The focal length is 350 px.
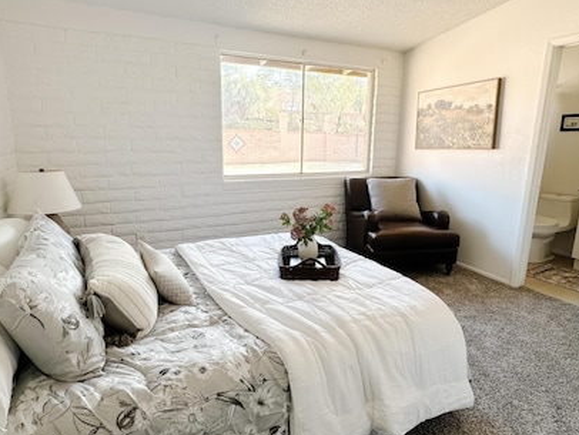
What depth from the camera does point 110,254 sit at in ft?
4.99

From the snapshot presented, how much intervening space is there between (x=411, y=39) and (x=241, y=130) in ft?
6.70

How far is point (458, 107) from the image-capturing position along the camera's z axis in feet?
11.2

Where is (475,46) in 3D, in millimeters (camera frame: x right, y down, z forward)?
(1752, -1609, 3235)

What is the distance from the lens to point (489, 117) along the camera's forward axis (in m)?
3.14

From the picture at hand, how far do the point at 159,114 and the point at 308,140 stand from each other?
1.57m

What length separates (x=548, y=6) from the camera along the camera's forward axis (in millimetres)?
2660

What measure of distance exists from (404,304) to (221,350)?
797 millimetres

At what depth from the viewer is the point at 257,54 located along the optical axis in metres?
3.37

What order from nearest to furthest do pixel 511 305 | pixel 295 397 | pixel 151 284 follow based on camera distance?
pixel 295 397, pixel 151 284, pixel 511 305

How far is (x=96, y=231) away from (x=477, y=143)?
355 cm

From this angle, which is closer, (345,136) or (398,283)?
(398,283)

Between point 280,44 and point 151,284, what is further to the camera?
point 280,44

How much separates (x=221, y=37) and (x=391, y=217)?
95.3 inches

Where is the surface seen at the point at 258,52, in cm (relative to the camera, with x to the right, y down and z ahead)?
(-29, -160, 336)

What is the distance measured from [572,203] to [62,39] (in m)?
5.16

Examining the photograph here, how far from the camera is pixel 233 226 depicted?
356 centimetres

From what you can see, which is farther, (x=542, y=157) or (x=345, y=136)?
(x=345, y=136)

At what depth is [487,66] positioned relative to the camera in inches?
124

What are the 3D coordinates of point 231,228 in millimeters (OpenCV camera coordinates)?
(-582, 113, 3556)

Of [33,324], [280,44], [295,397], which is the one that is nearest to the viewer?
[33,324]

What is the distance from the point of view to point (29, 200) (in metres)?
2.16

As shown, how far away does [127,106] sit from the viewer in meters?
2.95
